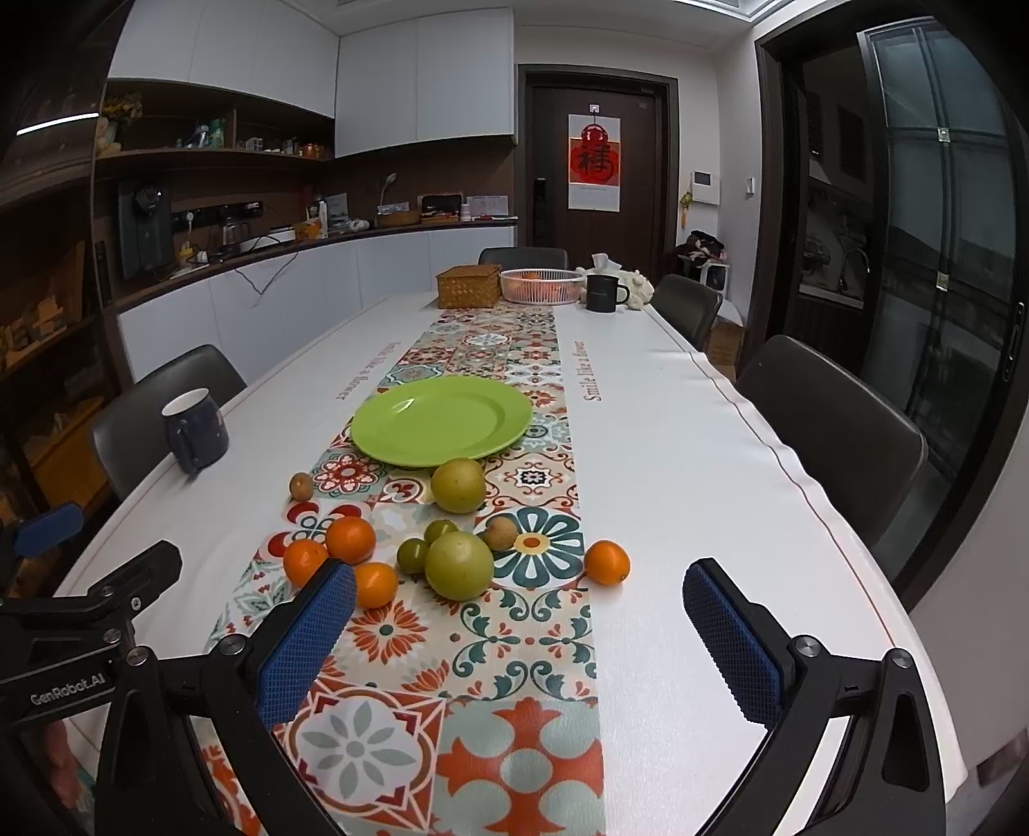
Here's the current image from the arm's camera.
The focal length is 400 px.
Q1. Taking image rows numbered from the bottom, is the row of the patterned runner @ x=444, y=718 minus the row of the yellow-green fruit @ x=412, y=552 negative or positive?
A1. negative

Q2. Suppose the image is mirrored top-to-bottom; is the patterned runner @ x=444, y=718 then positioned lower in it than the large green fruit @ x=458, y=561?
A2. no

